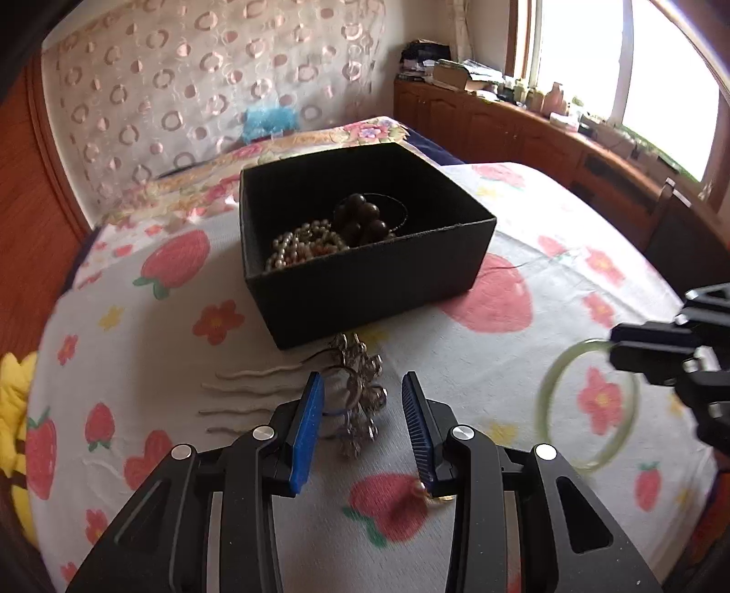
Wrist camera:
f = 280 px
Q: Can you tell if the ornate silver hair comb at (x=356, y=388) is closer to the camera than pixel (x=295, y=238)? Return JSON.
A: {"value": true}
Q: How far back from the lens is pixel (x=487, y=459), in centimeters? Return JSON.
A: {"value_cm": 6.4}
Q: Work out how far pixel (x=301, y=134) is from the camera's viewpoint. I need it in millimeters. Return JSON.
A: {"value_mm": 1082}
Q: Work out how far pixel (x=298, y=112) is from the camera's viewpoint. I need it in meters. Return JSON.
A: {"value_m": 1.529}
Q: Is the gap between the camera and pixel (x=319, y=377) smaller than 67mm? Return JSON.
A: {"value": false}
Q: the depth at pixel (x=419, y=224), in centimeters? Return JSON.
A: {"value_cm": 20.0}
